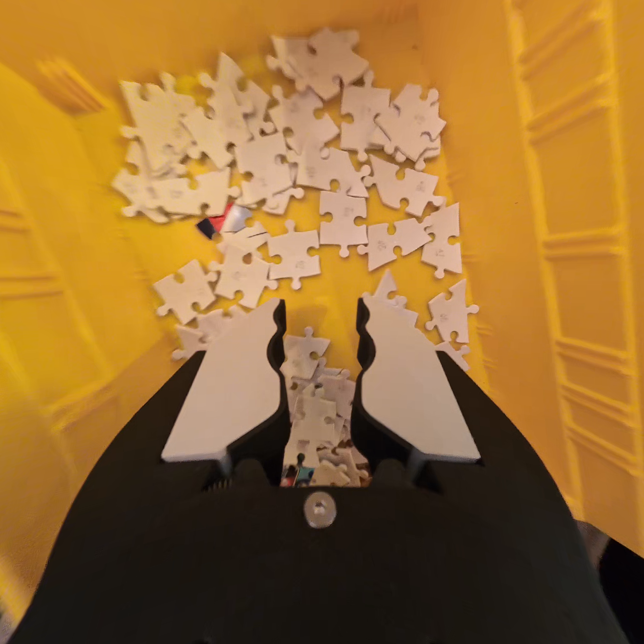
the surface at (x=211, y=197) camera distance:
14.3 cm
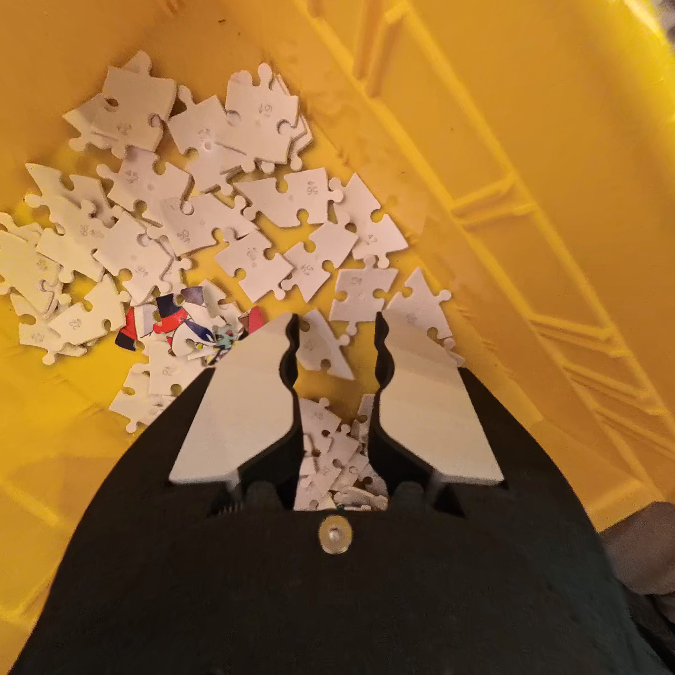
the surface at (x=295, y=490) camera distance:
16.7 cm
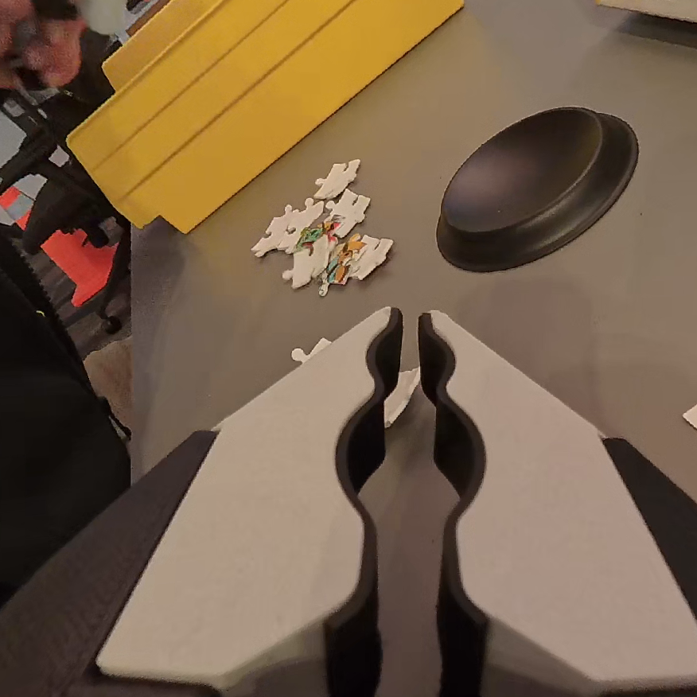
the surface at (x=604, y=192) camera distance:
23.5 cm
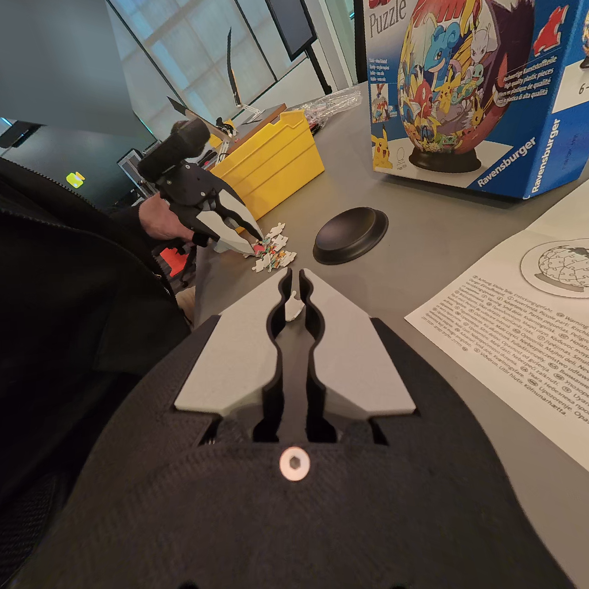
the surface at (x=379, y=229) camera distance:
25.6 cm
